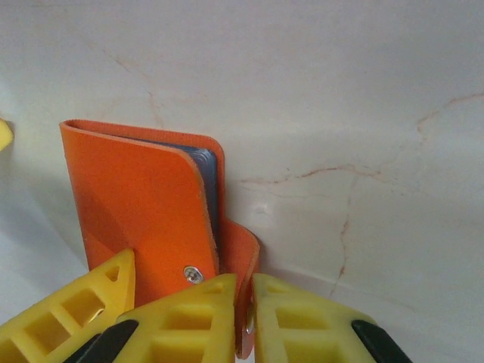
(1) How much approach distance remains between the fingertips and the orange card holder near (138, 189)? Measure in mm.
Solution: 21 millimetres
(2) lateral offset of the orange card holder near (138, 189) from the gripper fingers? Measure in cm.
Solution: 3.7 centimetres left
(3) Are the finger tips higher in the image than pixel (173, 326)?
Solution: yes
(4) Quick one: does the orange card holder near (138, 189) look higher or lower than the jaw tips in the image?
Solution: higher
